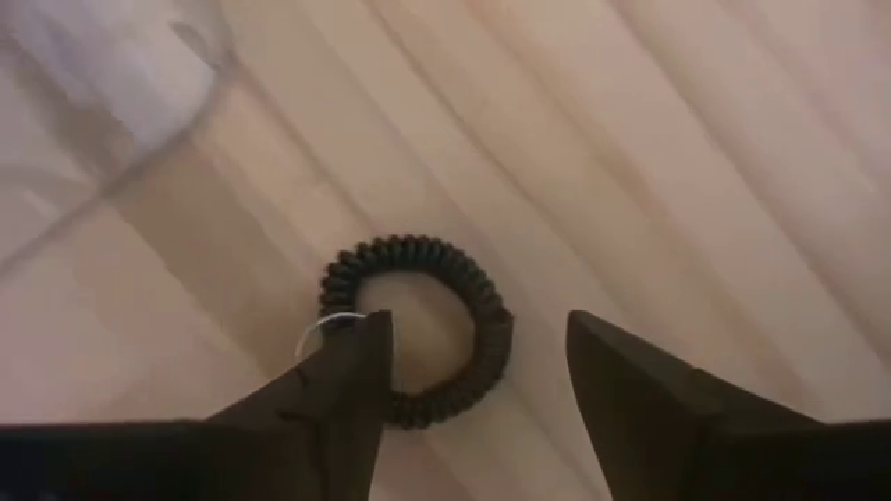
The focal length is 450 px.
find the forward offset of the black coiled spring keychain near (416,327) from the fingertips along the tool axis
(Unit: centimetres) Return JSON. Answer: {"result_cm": 2.2}
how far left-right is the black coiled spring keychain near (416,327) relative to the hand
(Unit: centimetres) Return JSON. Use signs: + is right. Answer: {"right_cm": -1.8}
